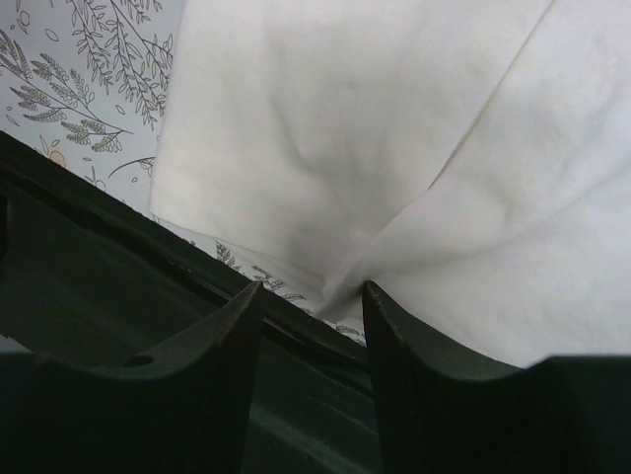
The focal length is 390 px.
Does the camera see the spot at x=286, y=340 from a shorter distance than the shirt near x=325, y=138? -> No
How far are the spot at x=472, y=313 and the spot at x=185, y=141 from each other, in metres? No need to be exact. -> Around 0.15 m
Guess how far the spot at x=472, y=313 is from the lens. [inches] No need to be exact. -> Around 6 in
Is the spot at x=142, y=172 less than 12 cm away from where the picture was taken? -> No
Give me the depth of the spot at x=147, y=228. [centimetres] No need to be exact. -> Around 21 cm
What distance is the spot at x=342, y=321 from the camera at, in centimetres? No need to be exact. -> Around 18 cm
